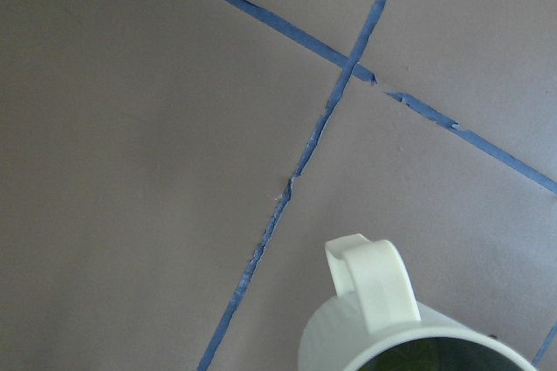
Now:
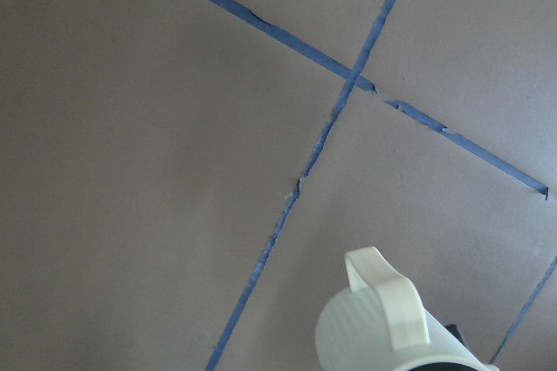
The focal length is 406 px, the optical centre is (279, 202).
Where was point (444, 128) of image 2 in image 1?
[455, 125]
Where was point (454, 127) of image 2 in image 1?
[465, 123]
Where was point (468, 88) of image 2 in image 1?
[479, 80]
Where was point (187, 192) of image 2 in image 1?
[163, 192]
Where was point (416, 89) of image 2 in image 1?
[421, 80]
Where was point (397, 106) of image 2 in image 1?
[401, 99]
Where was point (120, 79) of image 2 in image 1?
[86, 63]
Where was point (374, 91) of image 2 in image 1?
[374, 81]
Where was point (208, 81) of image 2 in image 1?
[186, 67]
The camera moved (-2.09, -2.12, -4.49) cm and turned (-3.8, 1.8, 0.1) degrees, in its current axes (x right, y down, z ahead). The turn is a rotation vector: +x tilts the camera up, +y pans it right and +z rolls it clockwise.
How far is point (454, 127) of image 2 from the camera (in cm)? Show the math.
In image 1: (465, 123)
Lens distortion: small
Corrected for the turn = (465, 123) rotated by (3.8, -1.8, -0.1) degrees = (452, 96)
Parallax in y = 96 - 127 = -31 px
Pixels from centre = 96 - 202 = -106 px
Depth = (focal length × move down - pixels from centre × move ahead) / parallax = (406 × (-2.12) - (-106) × (-4.49)) / (-31) = (-860.72 - 475.94) / (-31) = -1336.66 / (-31) = 43.1 cm
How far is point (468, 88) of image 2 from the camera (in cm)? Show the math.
In image 1: (479, 80)
Lens distortion: small
Corrected for the turn = (479, 80) rotated by (3.8, -1.8, -0.1) degrees = (467, 52)
Parallax in y = 52 - 88 = -36 px
Pixels from centre = 52 - 202 = -150 px
Depth = (focal length × move down - pixels from centre × move ahead) / parallax = (406 × (-2.12) - (-150) × (-4.49)) / (-36) = (-860.72 - 673.5) / (-36) = -1534.22 / (-36) = 42.6 cm
